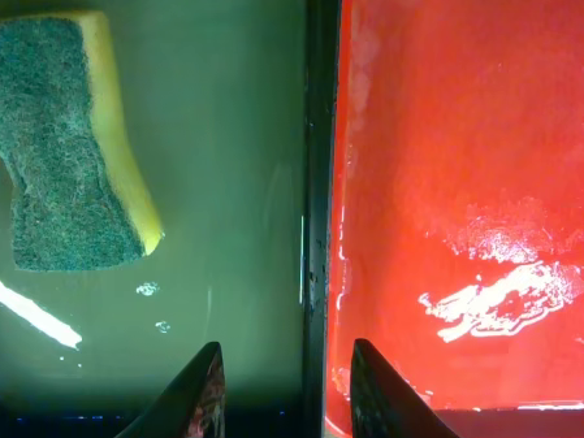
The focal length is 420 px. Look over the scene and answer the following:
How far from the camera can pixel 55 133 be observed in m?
0.148

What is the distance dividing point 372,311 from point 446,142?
0.090 metres

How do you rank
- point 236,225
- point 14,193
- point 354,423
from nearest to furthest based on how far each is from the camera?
1. point 354,423
2. point 14,193
3. point 236,225

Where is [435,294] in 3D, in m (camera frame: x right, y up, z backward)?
(0.071, -0.037, -0.210)

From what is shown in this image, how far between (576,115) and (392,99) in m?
0.079

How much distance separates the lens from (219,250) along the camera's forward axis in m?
0.196

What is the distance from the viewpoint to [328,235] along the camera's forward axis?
162 mm

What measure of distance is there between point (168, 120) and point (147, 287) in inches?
3.27

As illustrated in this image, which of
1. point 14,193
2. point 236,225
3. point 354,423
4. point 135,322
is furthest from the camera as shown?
point 135,322

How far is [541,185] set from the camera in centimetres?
18.7

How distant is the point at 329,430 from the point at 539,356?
121 mm

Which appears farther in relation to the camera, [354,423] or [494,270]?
[494,270]

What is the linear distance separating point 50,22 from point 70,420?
0.681 ft

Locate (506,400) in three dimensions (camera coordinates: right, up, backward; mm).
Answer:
(123, -105, -242)

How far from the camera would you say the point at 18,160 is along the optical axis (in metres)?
0.151

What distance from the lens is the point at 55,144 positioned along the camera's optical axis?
14.9 cm

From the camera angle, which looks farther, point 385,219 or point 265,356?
point 265,356

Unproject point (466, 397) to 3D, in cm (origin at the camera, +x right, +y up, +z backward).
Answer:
(9.9, -10.1, -24.0)

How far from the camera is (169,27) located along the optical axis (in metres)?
0.156

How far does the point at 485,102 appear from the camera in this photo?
0.171m

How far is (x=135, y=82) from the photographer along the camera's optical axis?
0.164 meters

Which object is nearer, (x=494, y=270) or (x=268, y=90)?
(x=268, y=90)

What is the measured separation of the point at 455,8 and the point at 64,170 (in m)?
0.157
